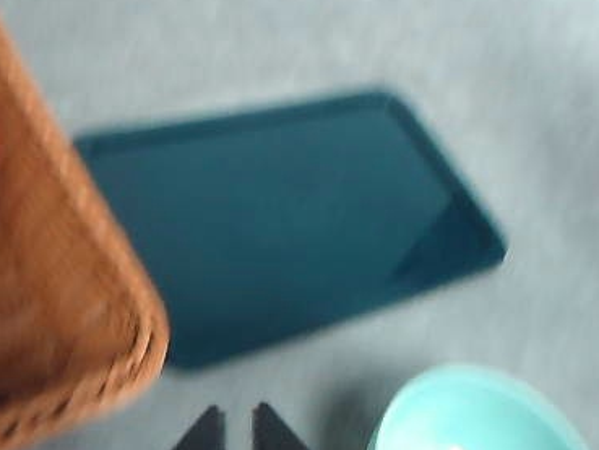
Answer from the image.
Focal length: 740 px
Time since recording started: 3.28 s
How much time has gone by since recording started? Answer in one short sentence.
It has been 3.28 s since recording started.

Which has more distance from the camera: the spot at (109, 189) or the wicker basket near (75, 267)?
The spot at (109, 189)

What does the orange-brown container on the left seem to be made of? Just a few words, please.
Woven wicker or similar

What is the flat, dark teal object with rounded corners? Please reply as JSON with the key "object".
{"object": "tray"}

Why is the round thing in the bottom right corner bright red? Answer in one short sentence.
It isn't red; it's a pale mint or turquoise colour.

